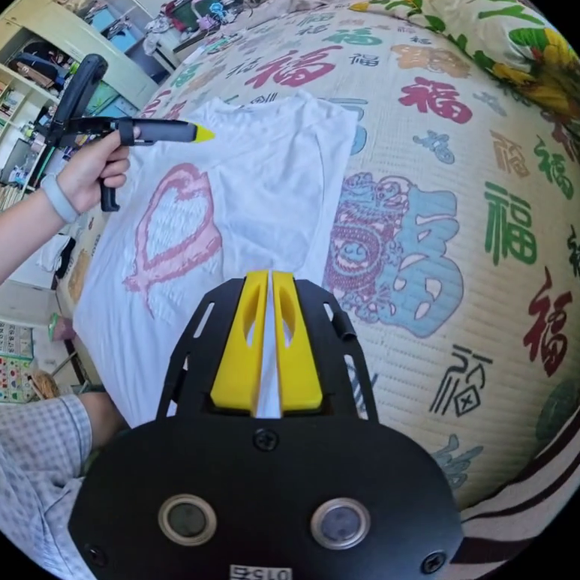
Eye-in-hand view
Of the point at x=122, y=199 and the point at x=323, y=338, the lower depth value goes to the point at x=323, y=338.
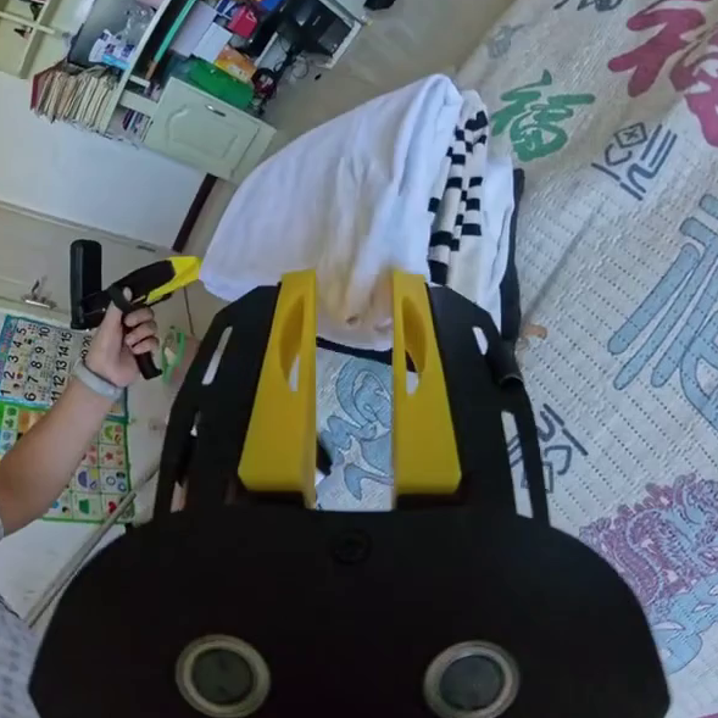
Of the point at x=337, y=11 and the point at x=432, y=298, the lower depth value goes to the point at x=432, y=298.
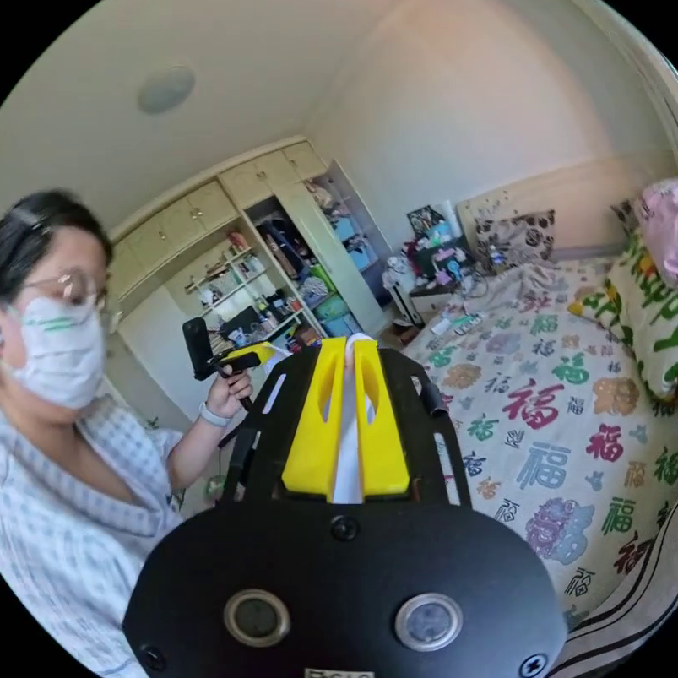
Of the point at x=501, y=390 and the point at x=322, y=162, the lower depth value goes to the point at x=501, y=390.
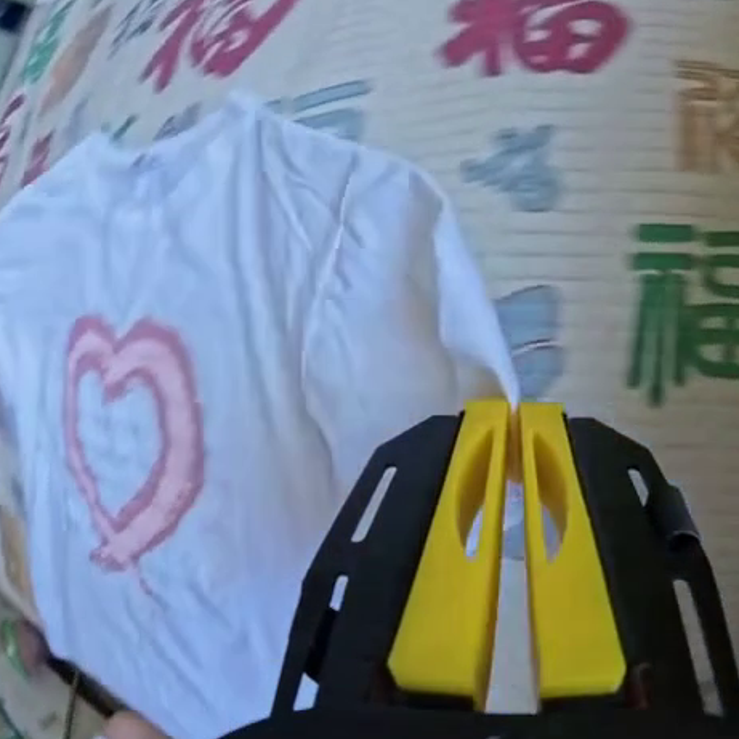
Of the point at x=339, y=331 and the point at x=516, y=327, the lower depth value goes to the point at x=516, y=327.
